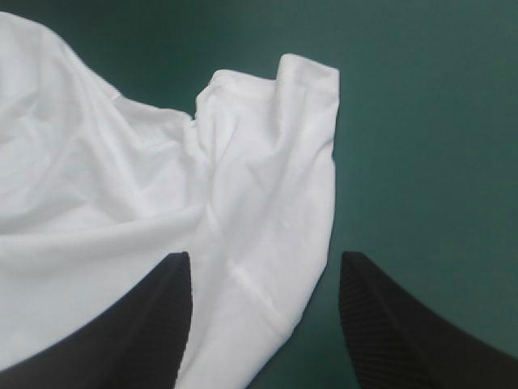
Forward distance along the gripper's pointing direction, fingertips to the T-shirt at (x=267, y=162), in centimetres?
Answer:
19.4 centimeters
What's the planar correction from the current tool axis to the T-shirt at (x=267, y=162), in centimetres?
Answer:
right by 0.5 centimeters, down by 2.8 centimeters
